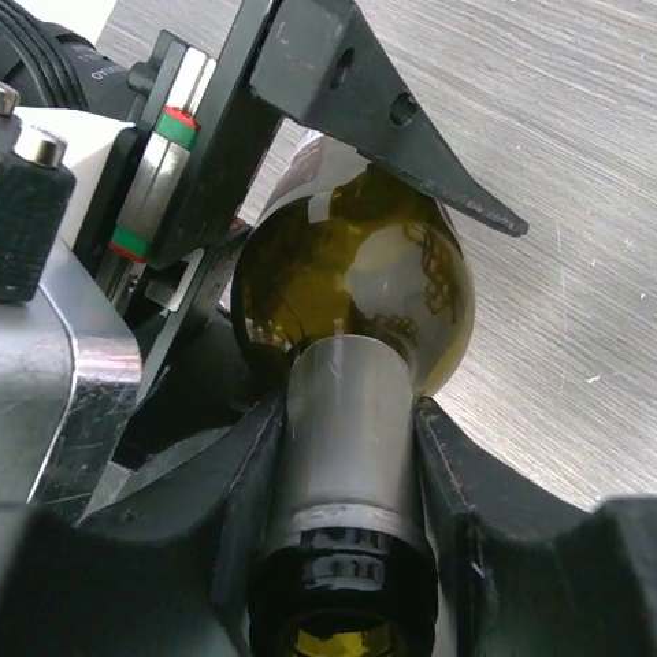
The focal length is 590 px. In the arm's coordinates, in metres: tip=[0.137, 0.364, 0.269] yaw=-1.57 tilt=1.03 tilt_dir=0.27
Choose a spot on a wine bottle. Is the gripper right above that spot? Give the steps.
Wine bottle: pixel (353, 293)
Spot straight below the gripper: (346, 407)
Offset right in the picture ~ 0.003 m
Offset up in the picture ~ 0.028 m
Picture right, in the arm's axes = (cos(yaw), sin(yaw)) = (cos(-1.57), sin(-1.57)) = (0.001, -1.000)
Picture up, in the arm's axes = (-sin(yaw), cos(yaw)) = (1.000, 0.001)
Move = offset right * picture right + offset up * picture up = 0.003 * (0.001, -1.000) + 0.028 * (1.000, 0.001) = (0.028, -0.003) m
Target = tip + move = (0.137, 0.364) + (0.028, -0.003) = (0.165, 0.361) m
Distance to move = sqrt(0.028**2 + (-0.003)**2) = 0.028 m
Lined up (within 0.02 m)? 0.028 >= 0.02, so no
